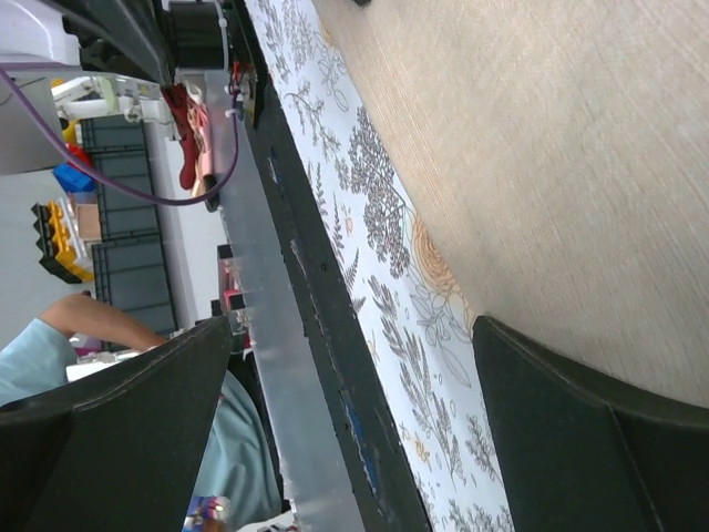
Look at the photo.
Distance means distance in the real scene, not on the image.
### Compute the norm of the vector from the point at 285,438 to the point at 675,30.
Roughly 25.0 inches in a straight line.

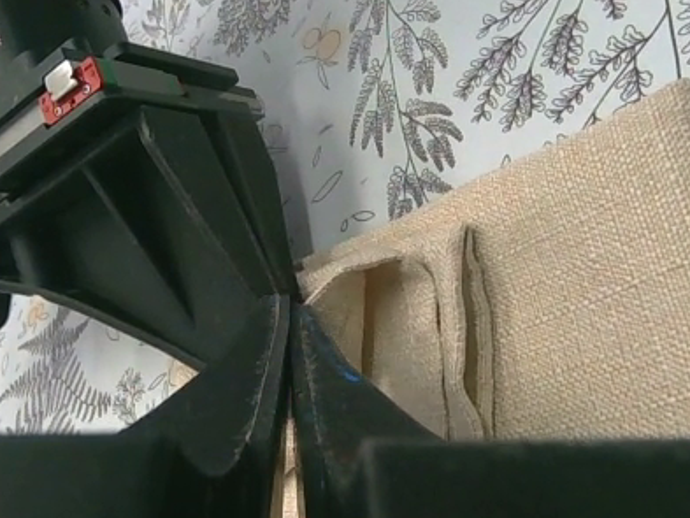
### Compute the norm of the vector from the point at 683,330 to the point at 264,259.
Roughly 3.7 inches in a straight line.

